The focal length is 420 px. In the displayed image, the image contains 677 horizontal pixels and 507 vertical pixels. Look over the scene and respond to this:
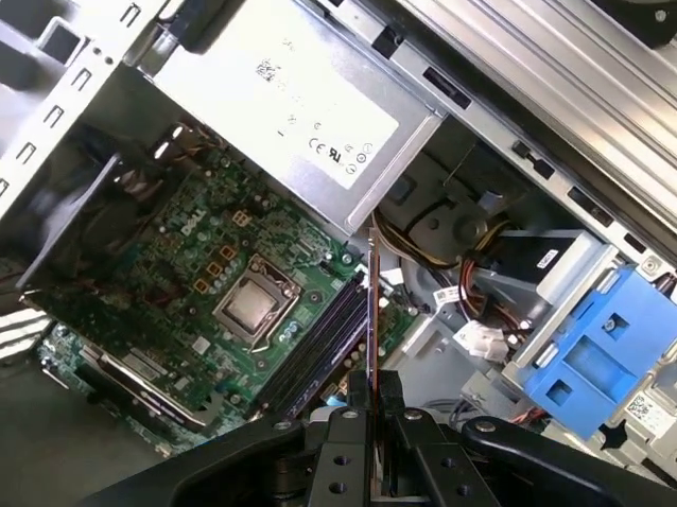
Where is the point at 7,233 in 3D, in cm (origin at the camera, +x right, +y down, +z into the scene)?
(-17.1, -1.0, 21.5)

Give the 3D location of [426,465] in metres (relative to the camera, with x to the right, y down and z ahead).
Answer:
(0.019, 0.045, 0.089)

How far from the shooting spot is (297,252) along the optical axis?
0.361 meters

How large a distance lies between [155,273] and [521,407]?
0.321 m

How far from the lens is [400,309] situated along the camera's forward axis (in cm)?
36.4

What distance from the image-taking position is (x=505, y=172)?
8.44 inches

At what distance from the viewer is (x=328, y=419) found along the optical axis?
117 millimetres

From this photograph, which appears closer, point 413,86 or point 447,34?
point 413,86

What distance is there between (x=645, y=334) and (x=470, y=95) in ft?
0.483

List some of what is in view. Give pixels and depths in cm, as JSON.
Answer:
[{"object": "processor socket", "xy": [255, 307], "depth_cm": 35.8}, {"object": "power supply", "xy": [308, 117], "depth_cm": 21.4}, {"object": "blue drive bracket", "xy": [593, 361], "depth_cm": 21.4}]

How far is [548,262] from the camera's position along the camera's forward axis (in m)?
0.226

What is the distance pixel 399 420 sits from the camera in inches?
4.61

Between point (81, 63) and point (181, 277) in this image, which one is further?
point (181, 277)

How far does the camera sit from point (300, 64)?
0.696 ft

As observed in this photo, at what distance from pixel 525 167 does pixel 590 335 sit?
0.090m

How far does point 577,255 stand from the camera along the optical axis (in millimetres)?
216

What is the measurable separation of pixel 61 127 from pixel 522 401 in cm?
34.9

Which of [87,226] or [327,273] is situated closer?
[87,226]
